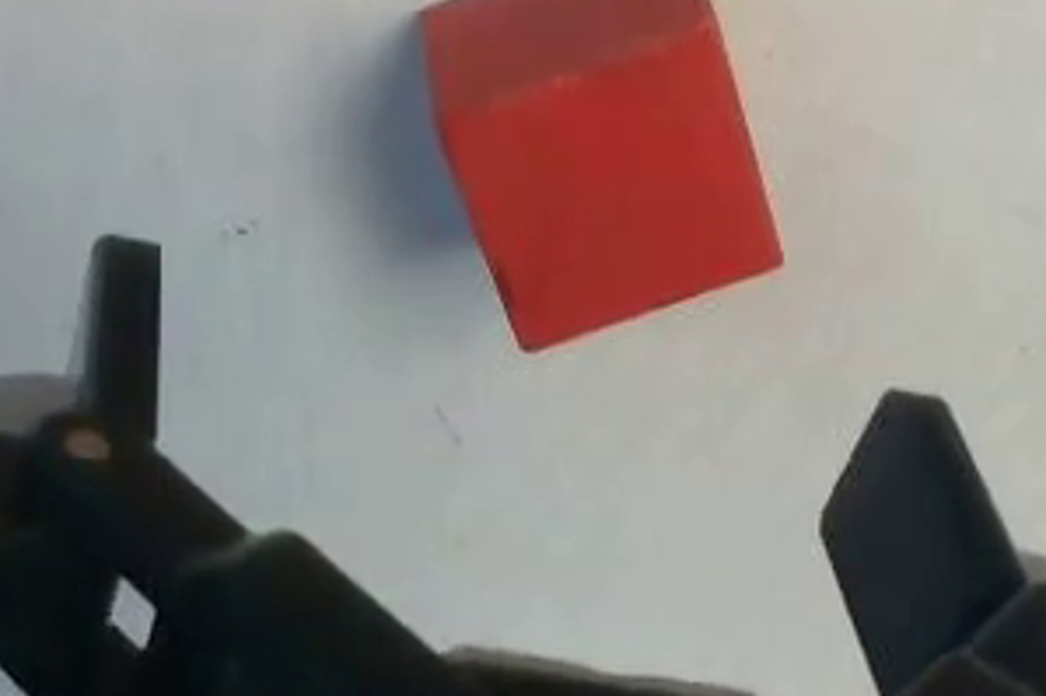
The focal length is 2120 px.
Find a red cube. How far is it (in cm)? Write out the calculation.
Location: (582, 85)
Edges: (455, 184), (733, 86)
Apparent size = sqrt((733 - 455)^2 + (184 - 86)^2) = 295 px
Actual size: about 4.8 cm
Distance from the camera = focal length * actual size / apparent size = 2120 * 4.8 / 295 = 34.5 cm
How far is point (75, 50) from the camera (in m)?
0.406
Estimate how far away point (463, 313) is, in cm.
44.0
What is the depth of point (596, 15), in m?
0.369
